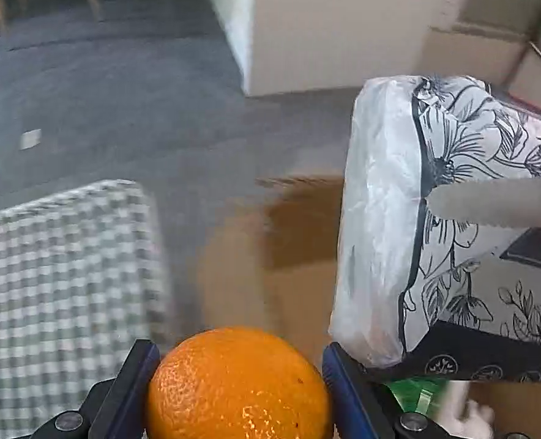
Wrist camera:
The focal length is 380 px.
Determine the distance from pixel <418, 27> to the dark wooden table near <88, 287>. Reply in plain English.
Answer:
I don't see the dark wooden table anywhere in the frame.
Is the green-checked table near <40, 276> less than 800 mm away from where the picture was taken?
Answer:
yes
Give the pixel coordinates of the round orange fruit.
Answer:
<239, 417>
